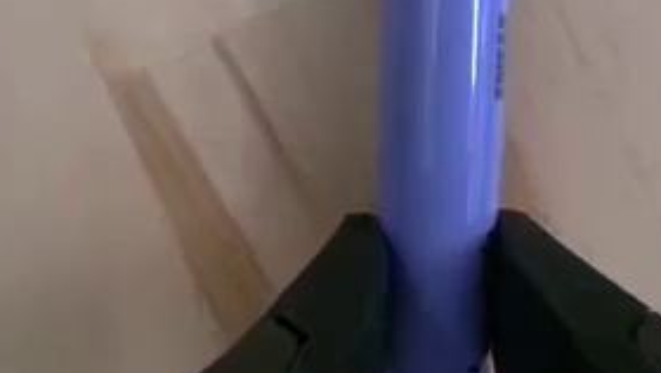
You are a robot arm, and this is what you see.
Judging from the image, how far is the surface at <293, 253> from the surface at <260, 371>? Answer: around 0.05 m
Quick one: depth of the surface at <260, 371>? Answer: around 0.07 m
Estimate how far from the lens the surface at <473, 93> is. Answer: around 0.09 m
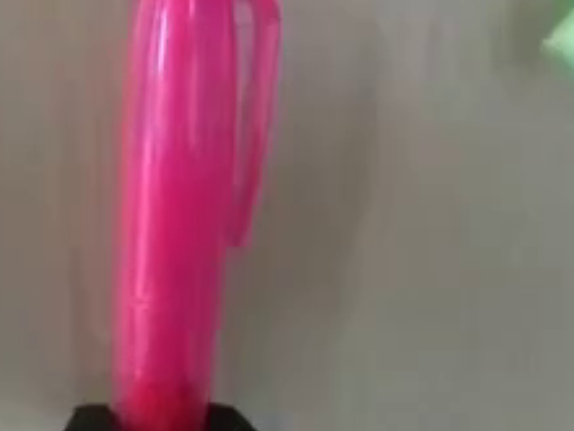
Judging from the image, how far is the surface at <546, 167> from the surface at <253, 377>? Answer: around 0.05 m
Quick one: depth of the surface at <351, 237>? Answer: around 0.11 m
Estimate how far from the lens the surface at <546, 167> is. Answer: around 0.12 m
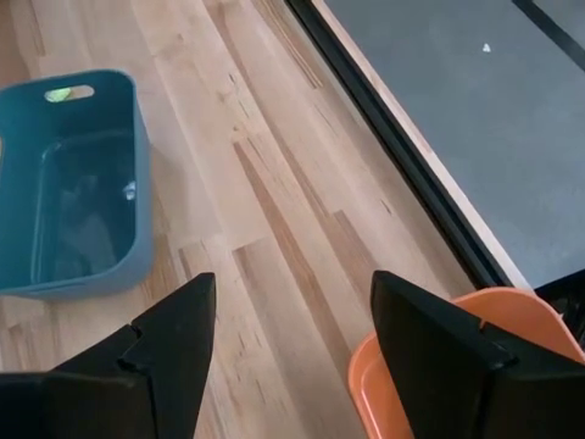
Judging from the image, how far is the surface at <193, 65> from the surface at <184, 250>? Answer: around 0.24 m
Quick one: depth of the surface at <144, 70>? Answer: around 0.46 m
Estimate how far from the lens the surface at <241, 116> is. Answer: around 0.43 m
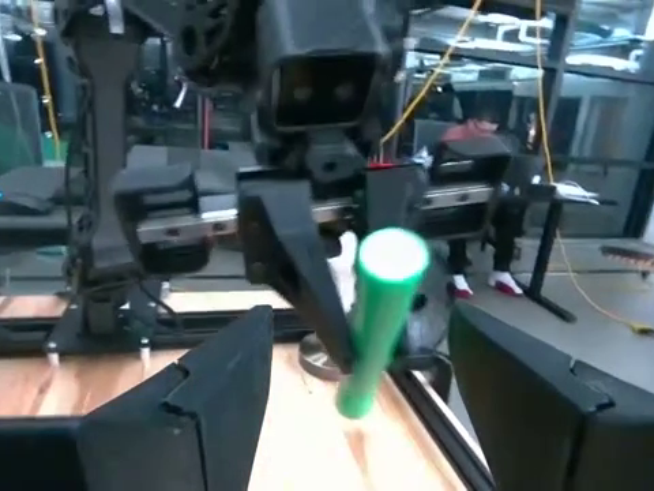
Judging from the image, how far is the surface at <79, 273> from the surface at <23, 112>? Answer: around 2.31 m
Quick one: depth of the surface at <327, 465>? Answer: around 0.43 m
Estimate how far from the lens the surface at <375, 210> is. Answer: around 0.19 m
